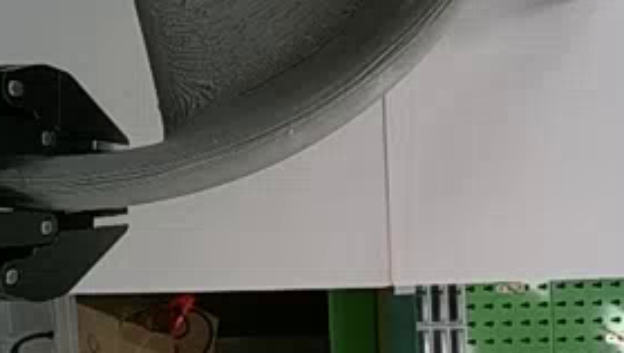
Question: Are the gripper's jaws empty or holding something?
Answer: Holding something

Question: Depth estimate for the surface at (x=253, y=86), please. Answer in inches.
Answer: Roughly 5 in.

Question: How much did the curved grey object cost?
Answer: I can't tell its cost from the photo.

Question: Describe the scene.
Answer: A black gripper on the left holds the edge of a curved, dark grey object with fine ridged lines. Behind it is a plain white surface. Along the bottom are a brown item with something red on it, a dark gap and green panels with rows of dark marks.

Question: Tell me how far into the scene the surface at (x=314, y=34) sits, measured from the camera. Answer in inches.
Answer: Roughly 6 in.

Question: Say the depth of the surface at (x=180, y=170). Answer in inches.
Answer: Roughly 5 in.

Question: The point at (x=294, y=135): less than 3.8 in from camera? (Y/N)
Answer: N.

